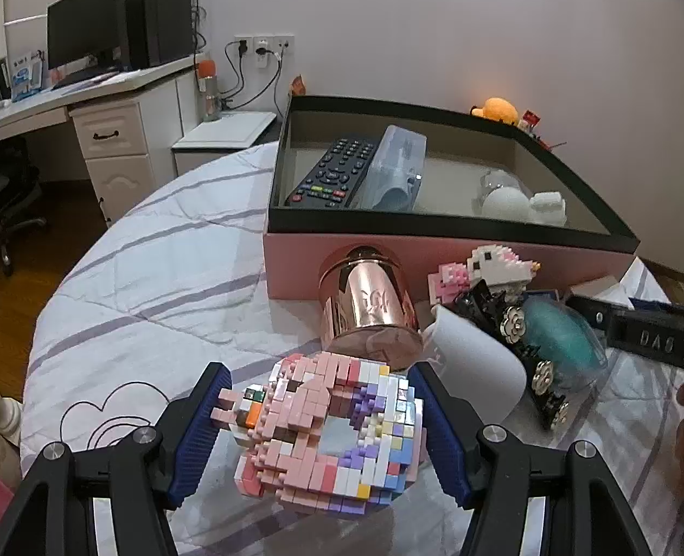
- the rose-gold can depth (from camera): 5.7 inches.
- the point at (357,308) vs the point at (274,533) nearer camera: The point at (274,533).
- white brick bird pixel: (497,262)
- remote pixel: (332,171)
